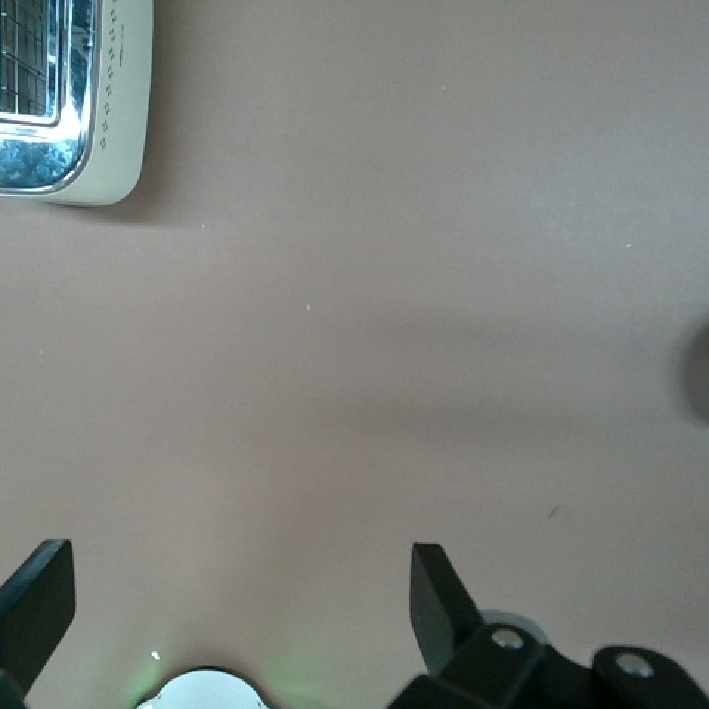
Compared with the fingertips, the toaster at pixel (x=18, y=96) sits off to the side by 0.19 meters left.
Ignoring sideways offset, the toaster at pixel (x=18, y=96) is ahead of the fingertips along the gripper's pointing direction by 0.30 meters.
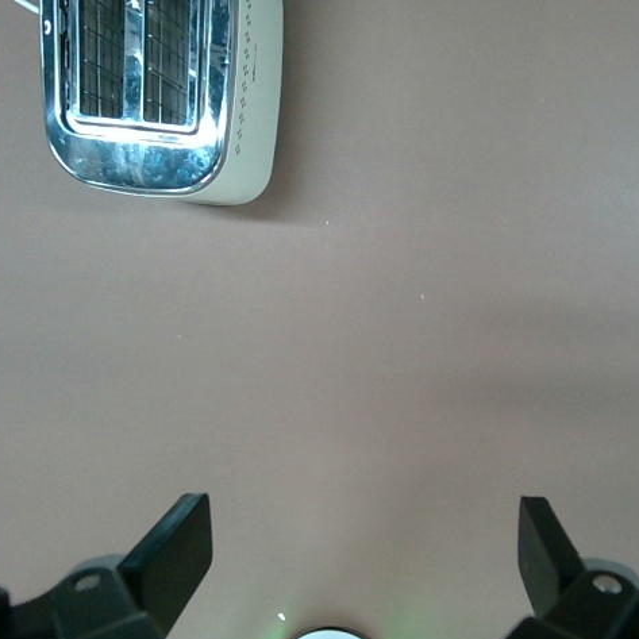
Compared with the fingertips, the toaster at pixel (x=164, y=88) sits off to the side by 0.19 meters left.
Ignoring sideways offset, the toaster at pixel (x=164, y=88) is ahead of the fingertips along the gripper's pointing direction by 0.31 meters.
